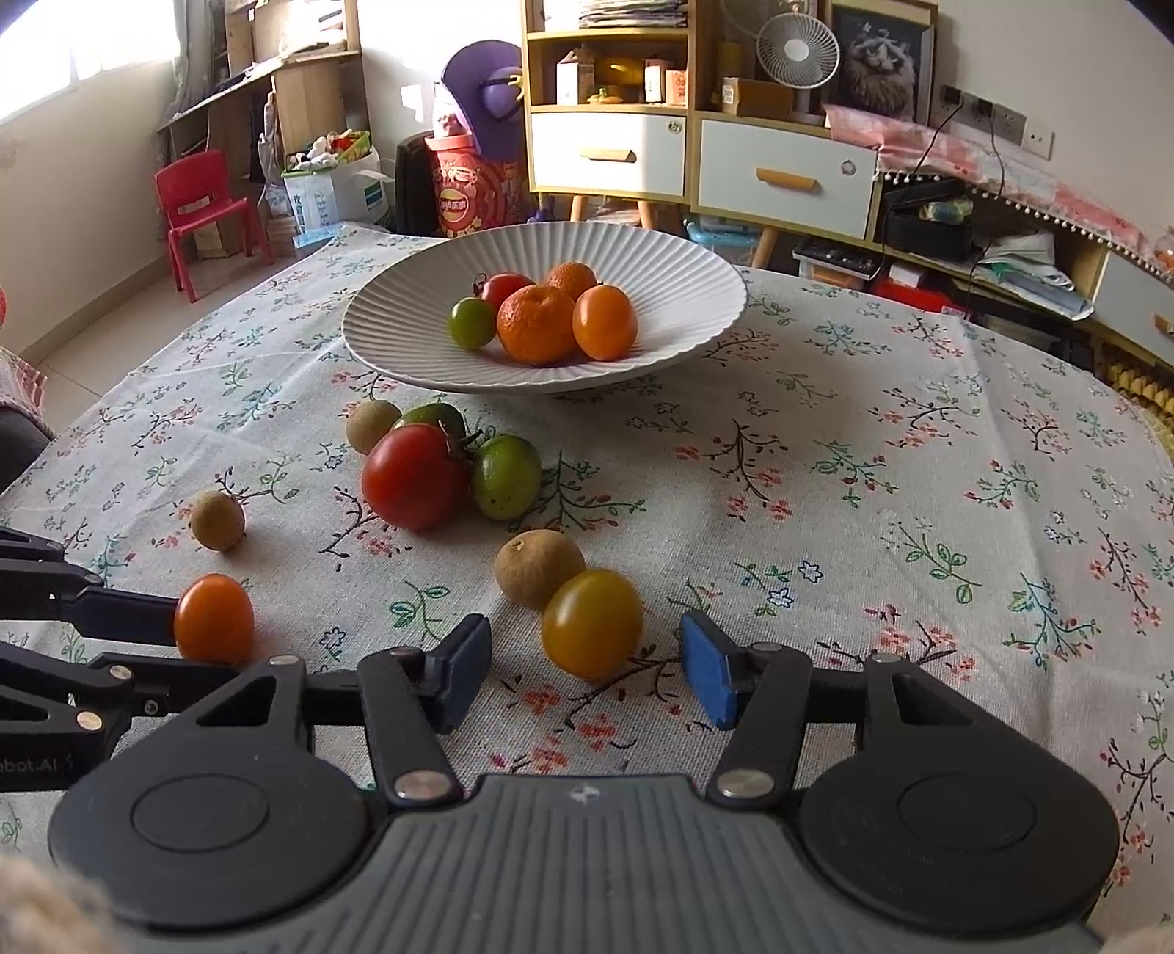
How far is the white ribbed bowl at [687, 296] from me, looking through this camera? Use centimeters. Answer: 28.1
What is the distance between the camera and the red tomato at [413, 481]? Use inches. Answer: 7.4
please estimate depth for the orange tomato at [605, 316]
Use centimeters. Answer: 24.0
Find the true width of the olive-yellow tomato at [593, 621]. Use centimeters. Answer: 2.7
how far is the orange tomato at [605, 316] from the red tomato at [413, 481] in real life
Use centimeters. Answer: 11.7
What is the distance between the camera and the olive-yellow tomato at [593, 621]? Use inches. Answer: 5.8
